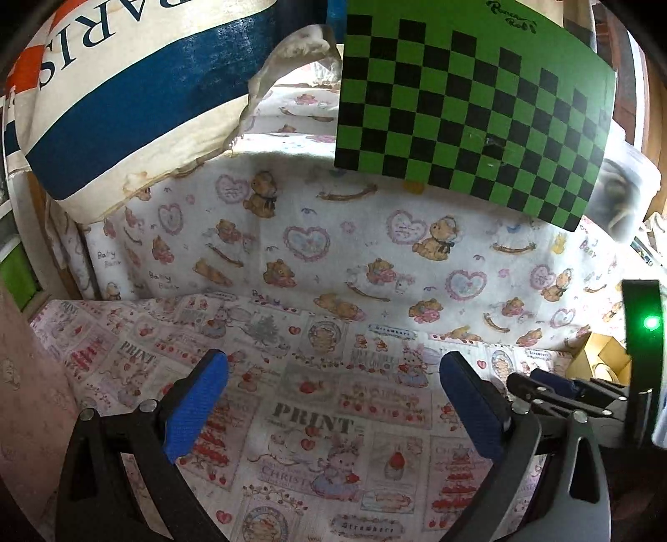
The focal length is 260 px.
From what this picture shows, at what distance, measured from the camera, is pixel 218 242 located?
0.695 feet

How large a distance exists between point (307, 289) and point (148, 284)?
20.9 cm

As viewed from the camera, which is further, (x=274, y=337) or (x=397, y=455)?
(x=274, y=337)

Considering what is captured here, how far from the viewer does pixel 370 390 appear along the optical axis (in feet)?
0.577

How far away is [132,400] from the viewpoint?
0.143 meters

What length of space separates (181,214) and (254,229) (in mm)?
74

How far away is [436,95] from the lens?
96mm

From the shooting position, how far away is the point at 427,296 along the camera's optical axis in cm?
20.4

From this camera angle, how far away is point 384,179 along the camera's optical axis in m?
0.153

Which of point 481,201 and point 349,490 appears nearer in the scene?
point 349,490

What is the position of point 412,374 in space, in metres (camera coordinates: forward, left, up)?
(0.190, -0.065, -0.078)

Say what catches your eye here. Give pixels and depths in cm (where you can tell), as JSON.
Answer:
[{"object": "gold box", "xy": [605, 359]}, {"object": "teddy-bear blanket", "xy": [334, 234], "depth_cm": 18.5}, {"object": "blue-striped cushion", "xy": [125, 104]}]

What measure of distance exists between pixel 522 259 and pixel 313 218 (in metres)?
0.168

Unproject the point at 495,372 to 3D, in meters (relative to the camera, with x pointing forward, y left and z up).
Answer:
(0.192, -0.153, -0.088)

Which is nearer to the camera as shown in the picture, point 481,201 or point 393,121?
point 393,121

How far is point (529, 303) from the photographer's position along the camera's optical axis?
183mm

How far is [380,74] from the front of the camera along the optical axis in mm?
96

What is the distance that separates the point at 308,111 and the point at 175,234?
0.599 ft
